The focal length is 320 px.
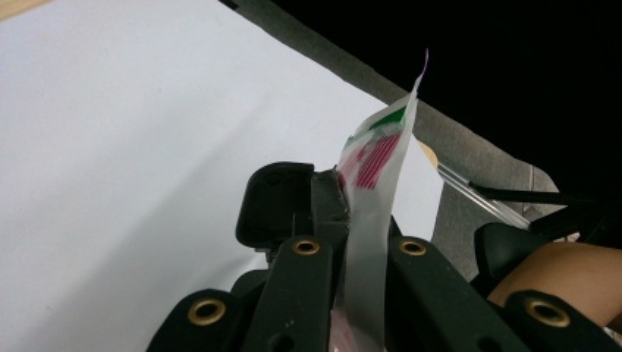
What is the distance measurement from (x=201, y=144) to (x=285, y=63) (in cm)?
17.3

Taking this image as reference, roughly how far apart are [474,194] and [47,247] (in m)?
1.420

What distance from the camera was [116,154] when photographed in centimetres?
29.4

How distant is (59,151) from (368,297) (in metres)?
0.316

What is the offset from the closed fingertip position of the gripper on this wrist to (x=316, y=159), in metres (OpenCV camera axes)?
(-0.004, -0.027, 0.256)

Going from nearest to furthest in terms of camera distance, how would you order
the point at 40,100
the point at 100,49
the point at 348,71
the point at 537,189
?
the point at 40,100, the point at 100,49, the point at 348,71, the point at 537,189

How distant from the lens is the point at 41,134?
11.03 inches

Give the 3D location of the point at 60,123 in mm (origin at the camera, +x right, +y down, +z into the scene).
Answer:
(-230, -48, 290)

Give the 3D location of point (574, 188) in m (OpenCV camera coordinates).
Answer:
(1.045, 0.049, 1.253)

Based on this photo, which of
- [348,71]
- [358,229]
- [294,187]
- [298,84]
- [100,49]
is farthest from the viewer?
[348,71]

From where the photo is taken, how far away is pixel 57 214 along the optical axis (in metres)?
0.254

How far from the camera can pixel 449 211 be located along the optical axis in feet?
4.153

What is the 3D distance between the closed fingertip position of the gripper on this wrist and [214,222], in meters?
0.209

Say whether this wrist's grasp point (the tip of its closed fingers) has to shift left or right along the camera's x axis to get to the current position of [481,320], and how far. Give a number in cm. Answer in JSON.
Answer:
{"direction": "right", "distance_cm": 1.8}

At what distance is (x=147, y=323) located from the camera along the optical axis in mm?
239

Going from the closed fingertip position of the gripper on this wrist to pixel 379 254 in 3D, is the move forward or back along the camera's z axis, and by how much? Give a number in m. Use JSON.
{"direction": "back", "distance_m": 0.040}

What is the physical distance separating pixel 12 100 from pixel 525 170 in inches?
73.15

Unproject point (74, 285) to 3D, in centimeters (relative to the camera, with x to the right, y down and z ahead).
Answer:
(-17.7, 8.2, 23.6)

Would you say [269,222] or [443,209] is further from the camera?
[443,209]

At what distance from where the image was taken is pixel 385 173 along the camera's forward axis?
83mm

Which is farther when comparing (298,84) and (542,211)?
(542,211)

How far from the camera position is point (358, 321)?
0.074 meters

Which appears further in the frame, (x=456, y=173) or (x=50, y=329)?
(x=456, y=173)

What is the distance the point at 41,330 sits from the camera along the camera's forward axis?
0.715 ft

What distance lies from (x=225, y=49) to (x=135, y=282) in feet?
0.959

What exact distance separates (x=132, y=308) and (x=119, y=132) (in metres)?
0.164

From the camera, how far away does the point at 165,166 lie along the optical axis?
304 millimetres
